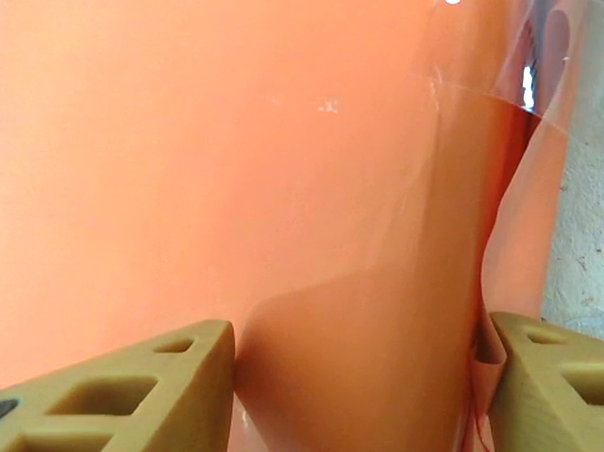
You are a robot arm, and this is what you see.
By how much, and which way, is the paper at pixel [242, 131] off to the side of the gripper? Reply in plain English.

The lateral offset of the paper at pixel [242, 131] from the gripper fingertips is 2.2cm to the left.

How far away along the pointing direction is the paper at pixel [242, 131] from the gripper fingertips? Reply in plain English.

The forward offset of the paper at pixel [242, 131] from the gripper's fingertips along the gripper's pointing direction is 2.0cm.

